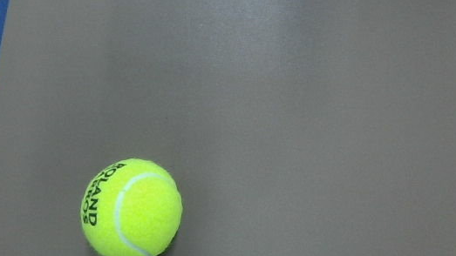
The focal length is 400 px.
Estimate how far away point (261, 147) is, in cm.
31.8
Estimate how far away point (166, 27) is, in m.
0.328
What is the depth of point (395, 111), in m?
0.318
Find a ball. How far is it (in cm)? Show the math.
Pixel: (131, 210)
Edges: (83, 233), (177, 190)
Span in pixels = √((177 − 83)² + (233 − 190)²) = 103 px
Actual span ≈ 6.7 cm
Depth = focal length × actual span / span in pixels = 400 × 6.7 / 103 = 26.0 cm
